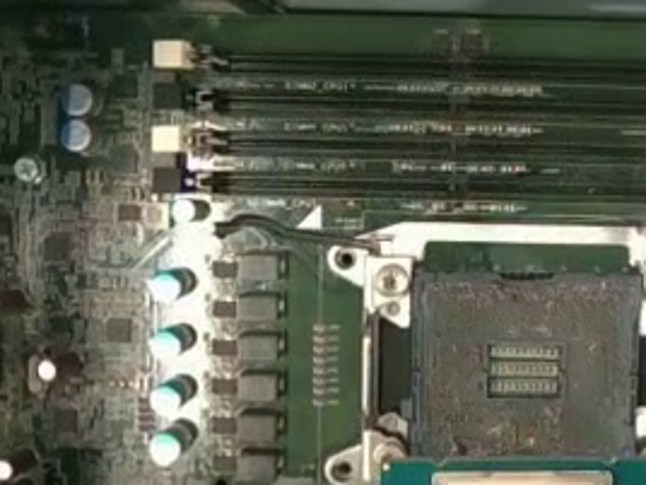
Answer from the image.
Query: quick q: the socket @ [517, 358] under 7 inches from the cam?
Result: No
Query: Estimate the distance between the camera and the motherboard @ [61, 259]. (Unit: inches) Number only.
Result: 10.2
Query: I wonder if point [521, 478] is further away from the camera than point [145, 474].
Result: No
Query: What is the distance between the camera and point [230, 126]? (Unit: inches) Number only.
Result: 9.8
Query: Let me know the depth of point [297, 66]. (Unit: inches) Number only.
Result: 9.7
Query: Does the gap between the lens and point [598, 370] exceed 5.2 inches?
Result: Yes
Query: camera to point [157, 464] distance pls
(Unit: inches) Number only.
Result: 10.2
